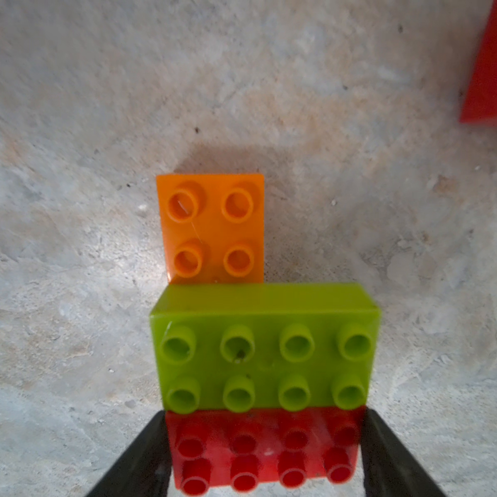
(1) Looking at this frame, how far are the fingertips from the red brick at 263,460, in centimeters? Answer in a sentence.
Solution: Measured from the fingertips, the red brick at 263,460 is 1.0 centimeters away.
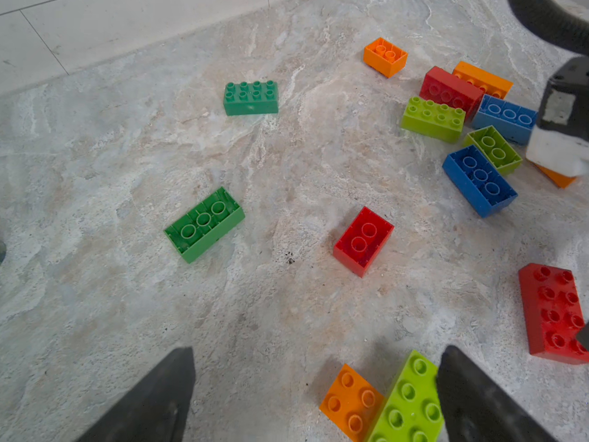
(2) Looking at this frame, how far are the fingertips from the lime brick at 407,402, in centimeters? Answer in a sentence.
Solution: Measured from the fingertips, the lime brick at 407,402 is 12.6 centimeters away.
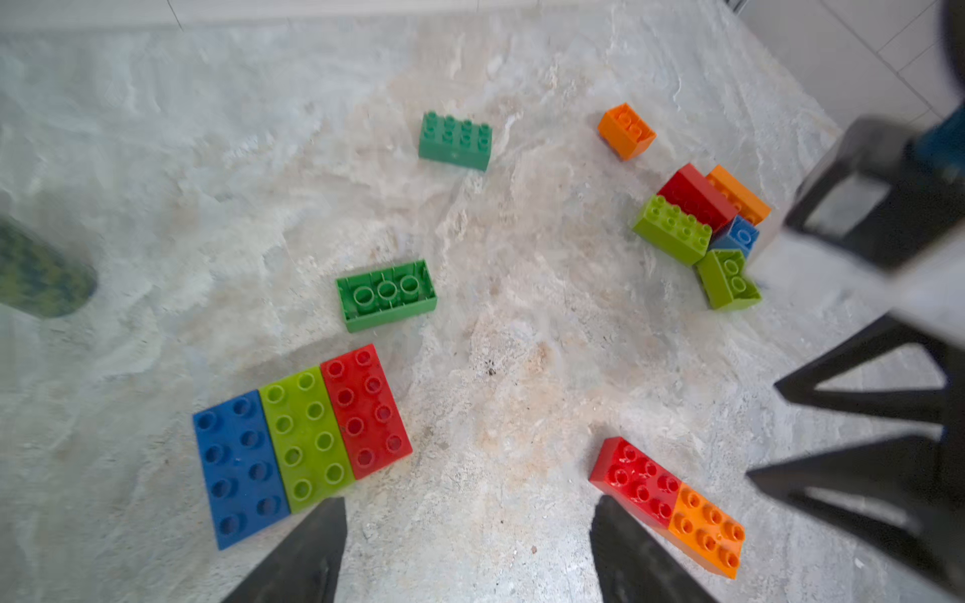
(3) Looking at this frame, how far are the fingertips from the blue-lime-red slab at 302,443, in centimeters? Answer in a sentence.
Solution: Measured from the fingertips, the blue-lime-red slab at 302,443 is 11.5 centimeters away.
